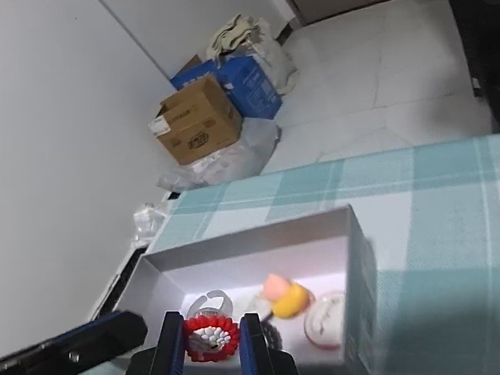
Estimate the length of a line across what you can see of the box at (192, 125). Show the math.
Actual size ≈ 28.4 cm
Edges: (164, 145), (229, 100)
Apparent size = √((229 − 164)² + (145 − 100)²) = 79 px
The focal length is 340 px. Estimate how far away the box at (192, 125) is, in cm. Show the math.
Distance = focal length × actual size ÷ apparent size = 340 × 28.4 ÷ 79 = 122.2 cm
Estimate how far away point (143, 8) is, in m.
1.224
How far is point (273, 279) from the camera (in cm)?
23.1
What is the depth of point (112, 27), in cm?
111.5
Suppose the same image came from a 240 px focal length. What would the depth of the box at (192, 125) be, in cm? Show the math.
Distance = focal length × actual size ÷ apparent size = 240 × 28.4 ÷ 79 = 86.3 cm
